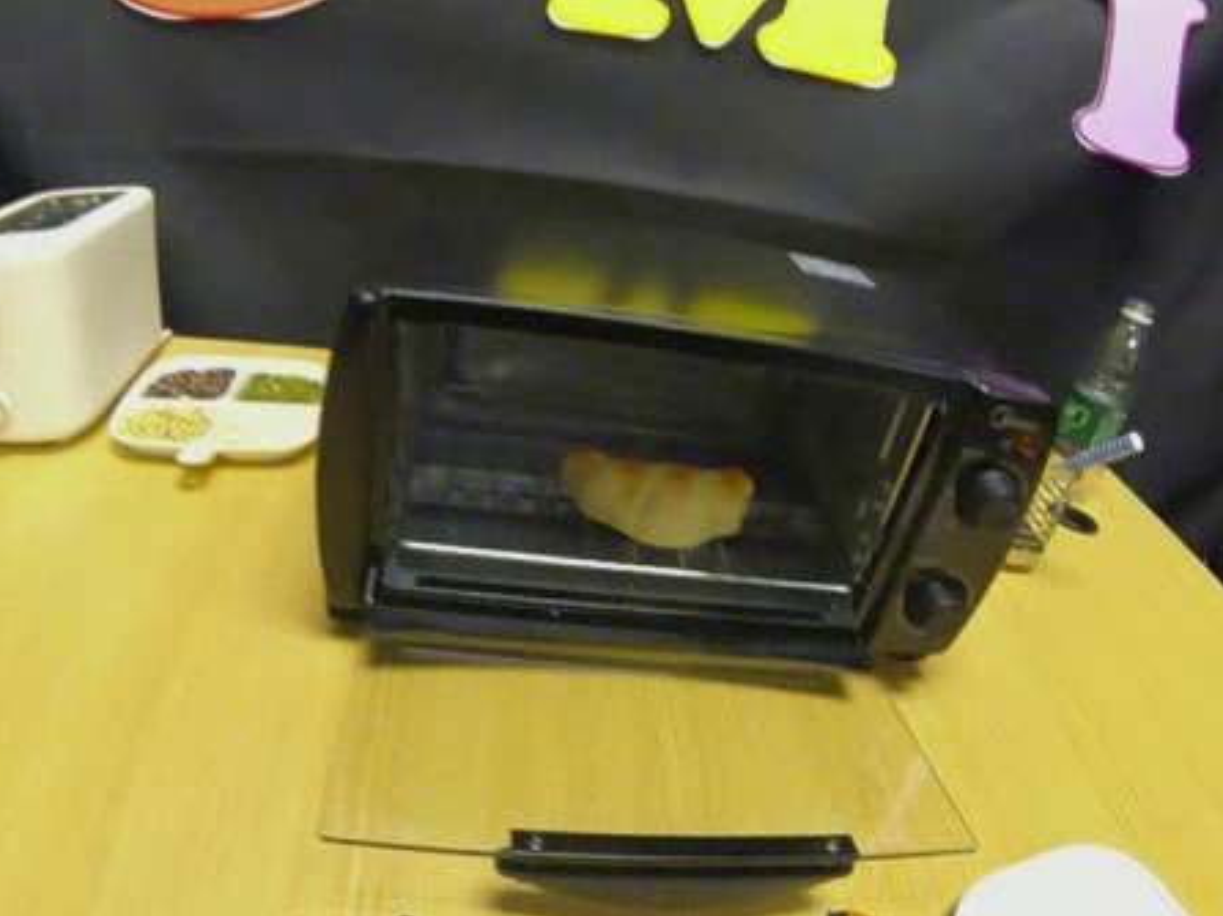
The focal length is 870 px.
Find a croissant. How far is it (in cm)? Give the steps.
Position in the image: (673, 508)
Edges: (566, 493), (745, 514)
Apparent size = sqrt((745 - 566)^2 + (514 - 493)^2) = 180 px
True size ≈ 9.3 cm
Depth = focal length * true size / apparent size = 870 * 9.3 / 180 = 45.0 cm
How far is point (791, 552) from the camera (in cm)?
44.9
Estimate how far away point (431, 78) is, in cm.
64.1
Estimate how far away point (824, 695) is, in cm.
44.5
